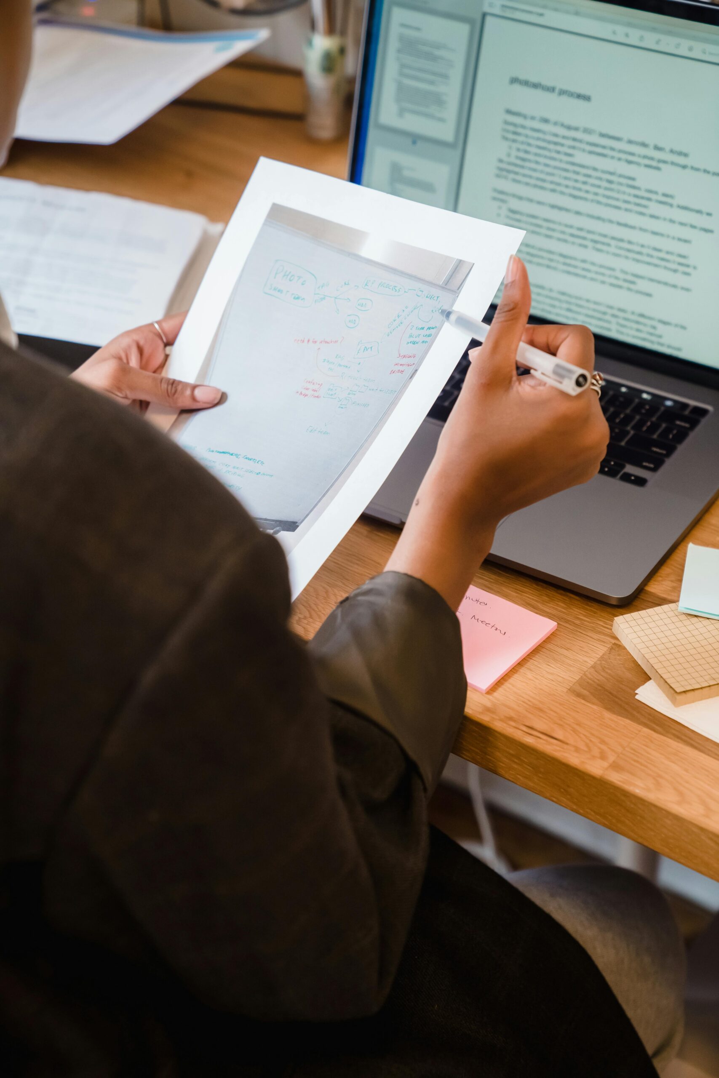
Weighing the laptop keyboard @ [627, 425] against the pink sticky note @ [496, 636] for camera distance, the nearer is the pink sticky note.
